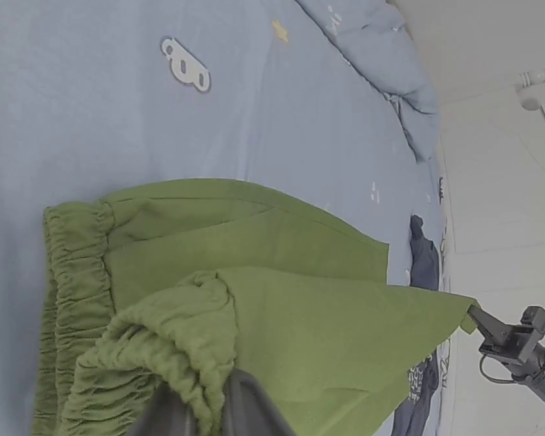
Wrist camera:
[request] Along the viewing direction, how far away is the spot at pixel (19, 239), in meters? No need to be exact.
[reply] 0.13
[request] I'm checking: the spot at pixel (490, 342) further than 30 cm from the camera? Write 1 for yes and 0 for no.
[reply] 1
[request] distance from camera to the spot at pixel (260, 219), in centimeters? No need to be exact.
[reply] 26
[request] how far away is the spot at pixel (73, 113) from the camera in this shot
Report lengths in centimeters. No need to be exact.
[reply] 16
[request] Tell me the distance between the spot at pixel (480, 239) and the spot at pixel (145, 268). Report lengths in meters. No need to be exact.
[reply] 1.19
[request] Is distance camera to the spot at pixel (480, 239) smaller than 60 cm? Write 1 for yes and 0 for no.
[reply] 0
